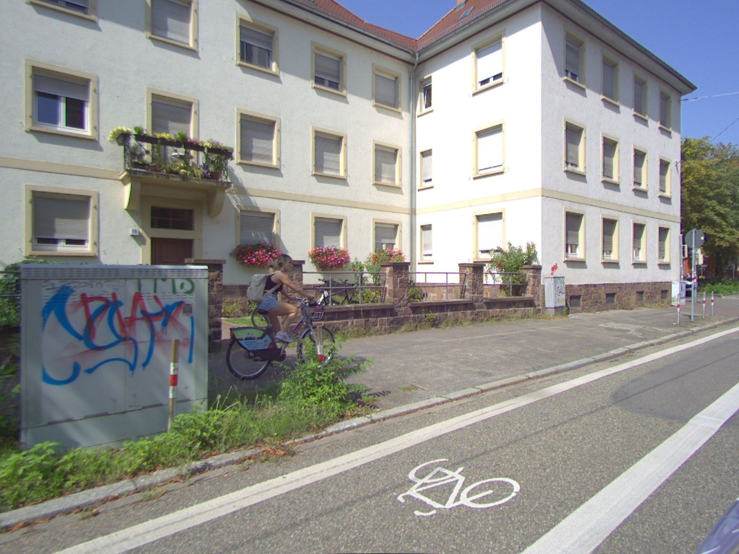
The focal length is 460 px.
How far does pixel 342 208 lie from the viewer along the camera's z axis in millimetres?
17112

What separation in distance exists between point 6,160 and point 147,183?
308 cm

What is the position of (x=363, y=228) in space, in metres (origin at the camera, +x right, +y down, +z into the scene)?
(-0.22, -1.79, 17.71)

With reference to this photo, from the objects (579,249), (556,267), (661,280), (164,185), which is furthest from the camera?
(661,280)

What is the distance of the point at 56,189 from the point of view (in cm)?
1185

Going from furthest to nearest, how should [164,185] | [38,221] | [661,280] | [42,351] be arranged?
1. [661,280]
2. [164,185]
3. [38,221]
4. [42,351]

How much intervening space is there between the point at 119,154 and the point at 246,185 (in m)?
3.60

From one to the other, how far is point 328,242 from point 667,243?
1600 centimetres

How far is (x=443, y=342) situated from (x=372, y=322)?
1.75 m

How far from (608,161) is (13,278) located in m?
18.6

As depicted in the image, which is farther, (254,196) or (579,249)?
(579,249)

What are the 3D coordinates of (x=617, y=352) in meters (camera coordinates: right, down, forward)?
(4.96, 1.44, 9.02)

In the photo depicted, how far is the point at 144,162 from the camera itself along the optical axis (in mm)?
12291

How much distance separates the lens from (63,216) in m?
12.1

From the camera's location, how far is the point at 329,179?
54.9ft

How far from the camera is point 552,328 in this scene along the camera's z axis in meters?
11.6

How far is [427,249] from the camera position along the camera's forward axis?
751 inches

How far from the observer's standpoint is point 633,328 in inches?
467

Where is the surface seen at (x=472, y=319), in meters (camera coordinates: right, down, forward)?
(2.79, 1.10, 12.34)

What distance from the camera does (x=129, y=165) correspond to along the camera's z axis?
12177 mm

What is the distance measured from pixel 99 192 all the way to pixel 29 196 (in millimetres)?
1504

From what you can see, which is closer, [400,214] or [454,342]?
[454,342]

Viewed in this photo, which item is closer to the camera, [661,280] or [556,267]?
[556,267]
